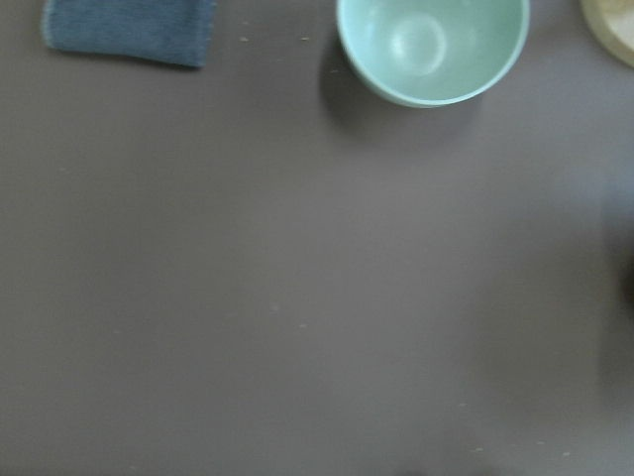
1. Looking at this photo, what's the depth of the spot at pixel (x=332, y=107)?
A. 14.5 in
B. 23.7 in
A.
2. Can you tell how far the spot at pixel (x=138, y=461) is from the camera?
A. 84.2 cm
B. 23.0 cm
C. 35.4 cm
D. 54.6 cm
C.
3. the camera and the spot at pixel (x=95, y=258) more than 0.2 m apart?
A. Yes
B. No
A.
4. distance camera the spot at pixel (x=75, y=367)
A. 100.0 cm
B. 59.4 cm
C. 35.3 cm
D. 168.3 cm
C.
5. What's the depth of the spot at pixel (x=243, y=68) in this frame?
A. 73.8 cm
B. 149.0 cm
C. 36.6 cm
C.
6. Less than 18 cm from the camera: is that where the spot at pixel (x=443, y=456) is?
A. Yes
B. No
B.
